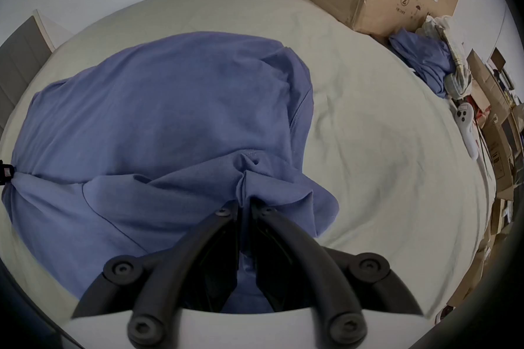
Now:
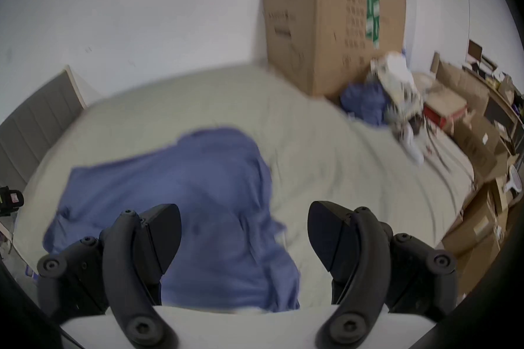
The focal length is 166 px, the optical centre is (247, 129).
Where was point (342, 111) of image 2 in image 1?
[400, 58]
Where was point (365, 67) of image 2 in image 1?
[419, 20]
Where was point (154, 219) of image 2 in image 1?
on the gripper
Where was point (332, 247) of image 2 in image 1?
on the gripper
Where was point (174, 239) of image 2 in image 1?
on the gripper
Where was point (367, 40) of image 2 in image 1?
out of view
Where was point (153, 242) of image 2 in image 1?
on the gripper
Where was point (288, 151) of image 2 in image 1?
[350, 102]
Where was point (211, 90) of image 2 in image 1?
[204, 3]
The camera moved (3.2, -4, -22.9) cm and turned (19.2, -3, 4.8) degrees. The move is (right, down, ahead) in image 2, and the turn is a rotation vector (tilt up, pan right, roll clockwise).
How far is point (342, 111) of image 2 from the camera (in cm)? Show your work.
Match in image 1: (400, 58)
Lens distortion: too large to triangulate
Depth ≈ 52.0 cm
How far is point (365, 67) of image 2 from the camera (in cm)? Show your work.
Match in image 1: (419, 20)
Lens distortion: too large to triangulate
Depth ≈ 54.8 cm
